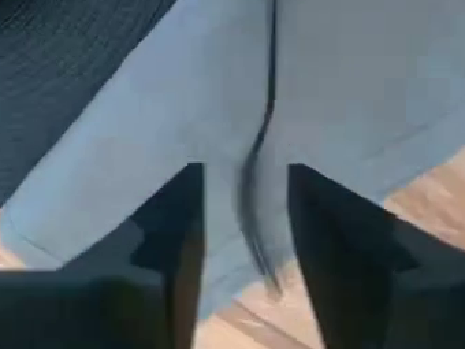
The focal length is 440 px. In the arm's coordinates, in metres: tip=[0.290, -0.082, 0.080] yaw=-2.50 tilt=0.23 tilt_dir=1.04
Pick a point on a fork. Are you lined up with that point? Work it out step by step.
Fork: pixel (249, 186)
Where the gripper would land: (278, 80)
Error right in the image: about -0.010 m
Error up in the image: about -0.051 m
Image right, in the arm's axes = (cos(yaw), sin(yaw)) = (cos(-2.50), sin(-2.50)) = (-0.801, -0.598)
Image up, in the arm's axes = (-sin(yaw), cos(yaw)) = (0.598, -0.801)
Move = error right * image right + error up * image up = -0.010 * (-0.801, -0.598) + (-0.051) * (0.598, -0.801) = (-0.022, 0.047) m
Target = tip + move = (0.290, -0.082) + (-0.022, 0.047) = (0.268, -0.035) m
Distance to move = sqrt((-0.022)^2 + 0.047^2) = 0.052 m
Lined up (within 0.02 m)? 0.052 >= 0.02, so no
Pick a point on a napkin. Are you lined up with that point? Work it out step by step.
Napkin: pixel (389, 51)
Where the gripper would land: (278, 80)
Error right in the image: about 0.040 m
Error up in the image: about 0.013 m
Image right, in the arm's axes = (cos(yaw), sin(yaw)) = (cos(-2.50), sin(-2.50)) = (-0.801, -0.598)
Image up, in the arm's axes = (-sin(yaw), cos(yaw)) = (0.598, -0.801)
Move = error right * image right + error up * image up = 0.040 * (-0.801, -0.598) + 0.013 * (0.598, -0.801) = (-0.024, -0.034) m
Target = tip + move = (0.290, -0.082) + (-0.024, -0.034) = (0.266, -0.116) m
Distance to move = sqrt((-0.024)^2 + (-0.034)^2) = 0.042 m
Lined up (within 0.02 m)? 0.042 >= 0.02, so no
